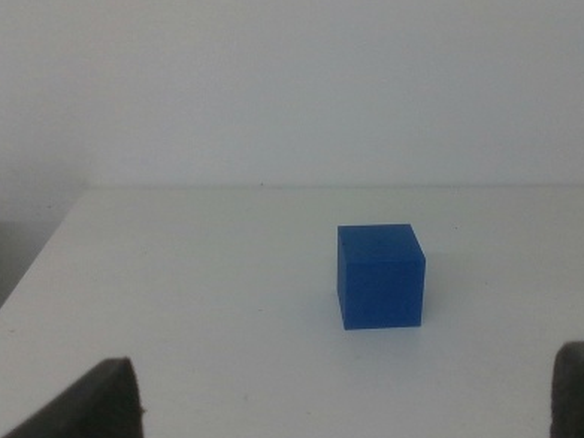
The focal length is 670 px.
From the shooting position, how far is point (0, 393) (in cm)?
39.2

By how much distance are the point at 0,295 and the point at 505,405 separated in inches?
21.78

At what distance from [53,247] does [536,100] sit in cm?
43.6

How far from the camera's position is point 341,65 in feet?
1.968

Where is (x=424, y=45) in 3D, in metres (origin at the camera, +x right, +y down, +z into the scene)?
(0.116, -0.152, 0.588)

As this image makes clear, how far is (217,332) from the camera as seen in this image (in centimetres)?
44.0

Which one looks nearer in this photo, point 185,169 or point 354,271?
point 354,271

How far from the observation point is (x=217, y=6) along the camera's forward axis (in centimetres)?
58.5

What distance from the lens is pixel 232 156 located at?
0.643 m

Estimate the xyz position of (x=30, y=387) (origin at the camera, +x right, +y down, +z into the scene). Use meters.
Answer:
(-0.148, 0.096, 0.396)

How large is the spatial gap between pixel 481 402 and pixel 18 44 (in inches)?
19.25

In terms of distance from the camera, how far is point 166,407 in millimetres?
377

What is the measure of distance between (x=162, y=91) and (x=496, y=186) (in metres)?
0.325

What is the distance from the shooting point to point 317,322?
44.6 cm

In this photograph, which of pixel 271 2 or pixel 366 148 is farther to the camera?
pixel 366 148

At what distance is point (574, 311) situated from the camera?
44.4 centimetres

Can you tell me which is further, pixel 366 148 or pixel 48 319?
pixel 366 148

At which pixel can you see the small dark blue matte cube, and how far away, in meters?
[381,275], 0.413 meters
